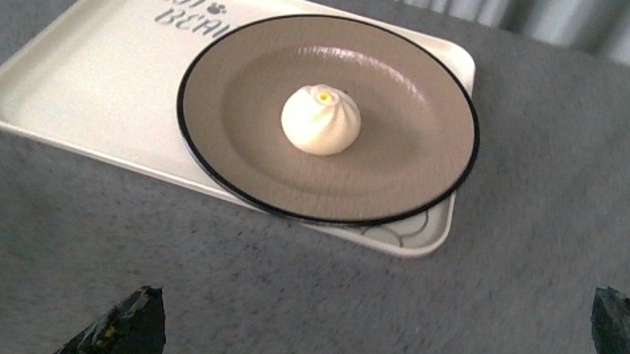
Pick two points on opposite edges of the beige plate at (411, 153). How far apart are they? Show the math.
Actual span ≈ 21.6 cm
Edge pixels: (179, 101), (477, 138)
Span in the image = √((477 − 179)² + (138 − 101)²) = 300 px
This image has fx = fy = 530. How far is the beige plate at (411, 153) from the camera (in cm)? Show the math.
Depth = focal length × actual span ÷ span in the image = 530 × 21.6 ÷ 300 = 38.2 cm
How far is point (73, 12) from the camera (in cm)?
47.8
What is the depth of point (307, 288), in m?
0.34
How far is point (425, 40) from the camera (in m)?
0.52
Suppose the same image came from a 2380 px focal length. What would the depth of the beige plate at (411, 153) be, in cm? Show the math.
Depth = focal length × actual span ÷ span in the image = 2380 × 21.6 ÷ 300 = 171.4 cm
